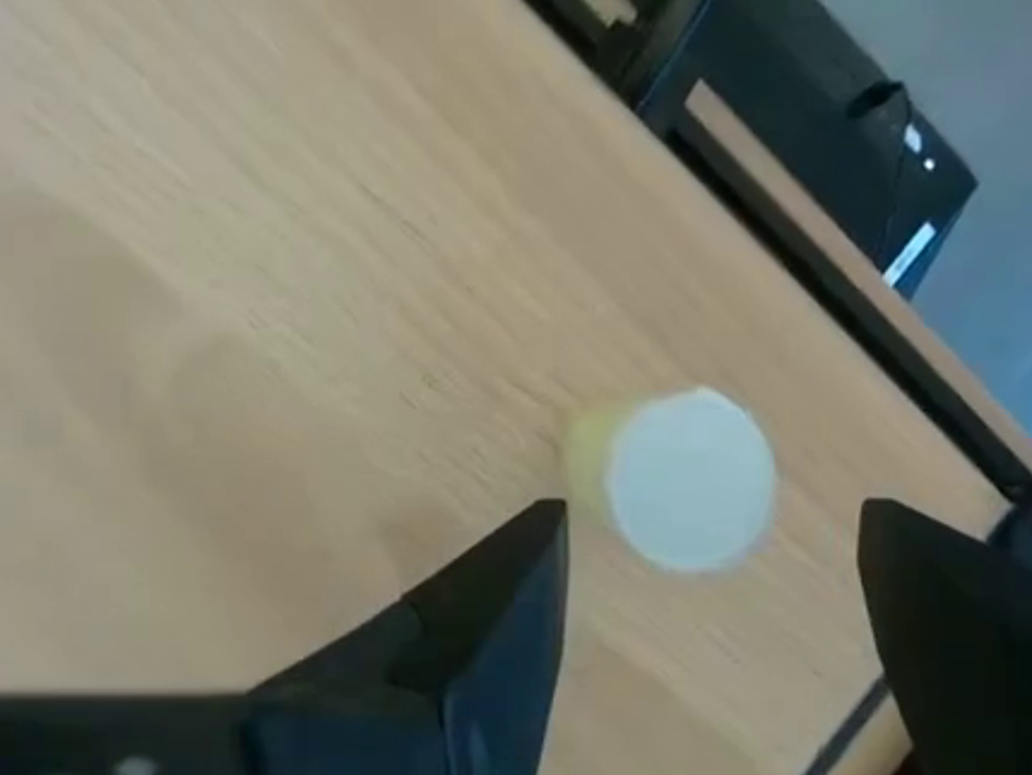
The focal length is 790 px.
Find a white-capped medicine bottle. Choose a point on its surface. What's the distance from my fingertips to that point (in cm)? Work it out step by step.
Where the fingertips would meet: at (703, 550), depth ≈ 10.9 cm
White-capped medicine bottle: at (689, 477), depth ≈ 11.3 cm
Forward = object depth - fingertip depth = 11.3 - 10.9 = 0.4 cm
Right of the fingertips ≈ -0.2 cm
Down from the fingertips ≈ -1.0 cm
Total distance = √(forward² + right² + down²) = √(0.4² + (-0.2)² + (-1.0)²) = 1.1 cm
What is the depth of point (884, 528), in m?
0.100
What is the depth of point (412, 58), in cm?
15.8
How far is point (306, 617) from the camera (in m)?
0.161
